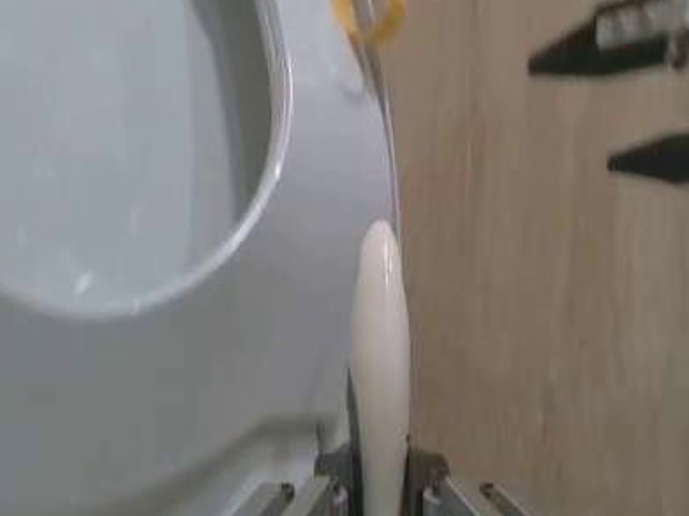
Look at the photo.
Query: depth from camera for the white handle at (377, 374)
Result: 17.4 cm
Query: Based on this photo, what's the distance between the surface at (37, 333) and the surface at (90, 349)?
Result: 2.0 cm
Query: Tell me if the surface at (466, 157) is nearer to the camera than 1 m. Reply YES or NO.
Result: YES
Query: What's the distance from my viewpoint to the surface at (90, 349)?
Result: 22.5 cm
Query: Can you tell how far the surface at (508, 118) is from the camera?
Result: 63.2 cm
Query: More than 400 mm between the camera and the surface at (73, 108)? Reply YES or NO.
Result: NO
